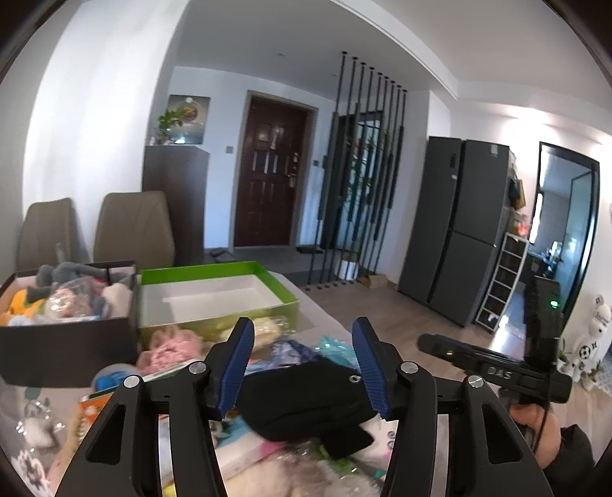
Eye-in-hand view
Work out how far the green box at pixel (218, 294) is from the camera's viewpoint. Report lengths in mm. 523mm
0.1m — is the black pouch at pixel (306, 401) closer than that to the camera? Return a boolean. false
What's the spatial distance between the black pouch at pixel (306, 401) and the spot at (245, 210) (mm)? 3018mm
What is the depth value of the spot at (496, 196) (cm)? 143.4cm
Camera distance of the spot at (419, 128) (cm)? 198.9cm
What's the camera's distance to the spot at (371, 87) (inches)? 79.0in
